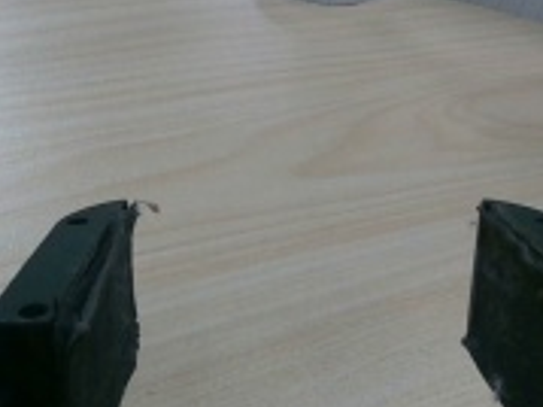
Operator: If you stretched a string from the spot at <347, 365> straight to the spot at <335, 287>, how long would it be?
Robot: 2.4 cm
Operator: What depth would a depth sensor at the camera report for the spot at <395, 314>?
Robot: 16.8 cm
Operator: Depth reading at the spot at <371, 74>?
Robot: 26.3 cm
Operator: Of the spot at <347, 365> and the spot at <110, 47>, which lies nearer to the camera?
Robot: The spot at <347, 365>
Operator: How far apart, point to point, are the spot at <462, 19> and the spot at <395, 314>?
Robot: 20.3 cm
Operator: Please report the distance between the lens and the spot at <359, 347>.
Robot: 15.8 cm
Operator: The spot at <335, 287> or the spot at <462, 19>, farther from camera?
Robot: The spot at <462, 19>
